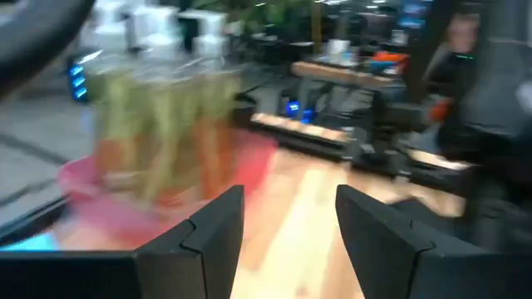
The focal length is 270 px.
Quick one: lateral offset from the jaws to the pump bottles at pixel (166, 124) (cm)?

The left/right gap between the gripper fingers and the pump bottles at pixel (166, 124) measures 11.1 centimetres left.

if the hand moves 11 centimetres straight ahead, does it still fall short of the pump bottles at pixel (166, 124)
(yes/no)

yes

